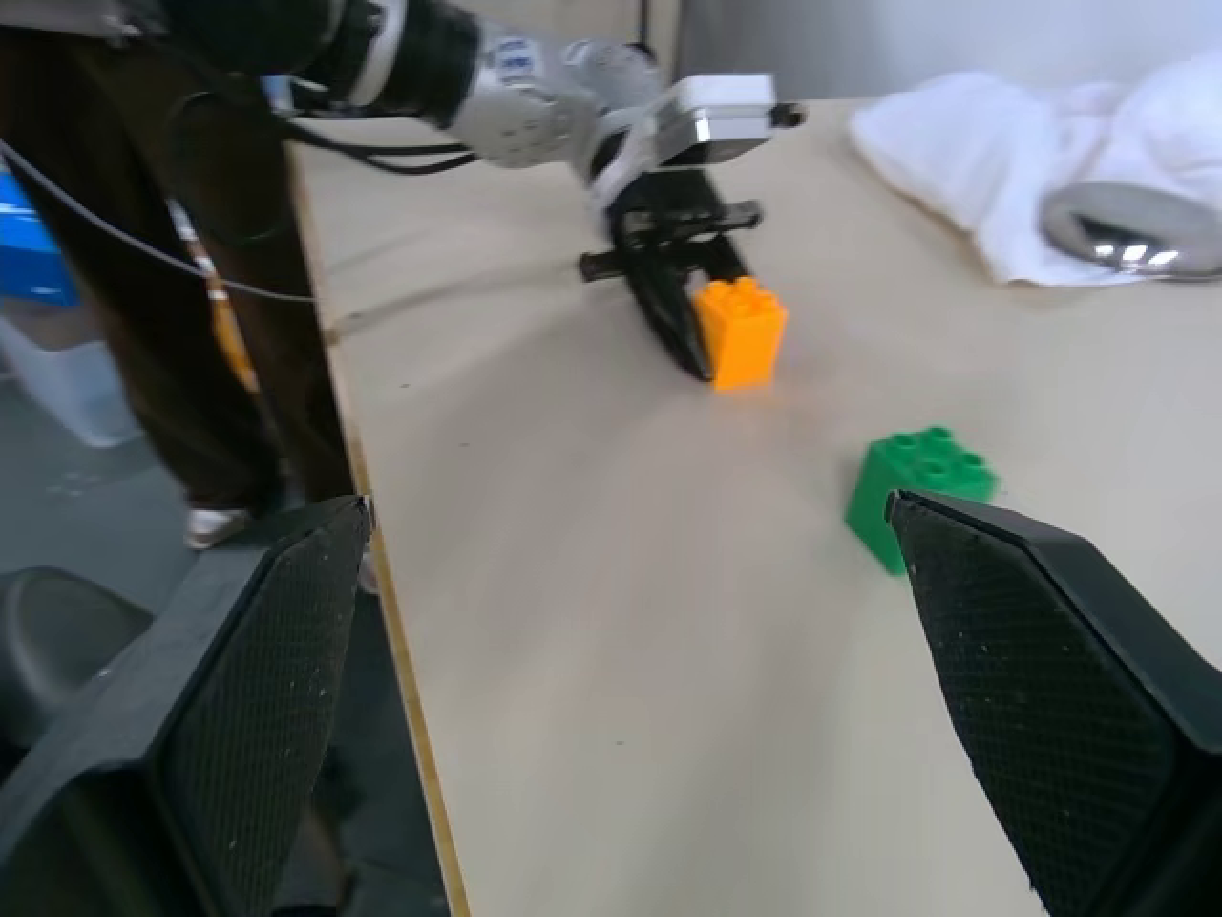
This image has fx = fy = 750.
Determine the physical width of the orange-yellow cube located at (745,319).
Close to 37 mm.
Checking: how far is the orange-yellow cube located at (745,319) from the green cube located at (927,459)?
Best guess: 105 mm.
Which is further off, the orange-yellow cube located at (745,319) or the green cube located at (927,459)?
It would be the orange-yellow cube.
